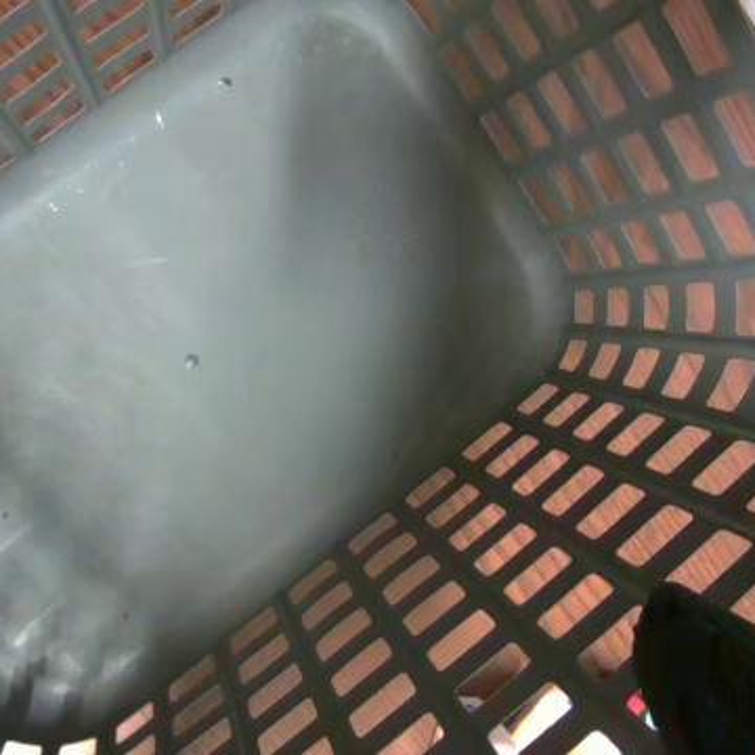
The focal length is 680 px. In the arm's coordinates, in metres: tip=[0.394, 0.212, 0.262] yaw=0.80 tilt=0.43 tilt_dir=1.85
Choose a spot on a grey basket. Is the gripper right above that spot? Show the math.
Grey basket: at (724, 454)
Where the gripper would land: (192, 402)
Error right in the picture ≈ 0.183 m
Error up in the picture ≈ -0.005 m
Picture right, in the arm's axes = (cos(yaw), sin(yaw)) = (cos(0.80), sin(0.80)) = (0.697, 0.717)
Picture up, in the arm's axes = (-sin(yaw), cos(yaw)) = (-0.717, 0.697)
Move = error right × picture right + error up × picture up = 0.183 × (0.697, 0.717) + (-0.005) × (-0.717, 0.697) = (0.131, 0.128) m
Target = tip + move = (0.394, 0.212) + (0.131, 0.128) = (0.525, 0.340) m
Distance to move = √(0.131² + 0.128²) = 0.183 m
Lined up (within 0.02 m)? 0.183 ≥ 0.02, so no
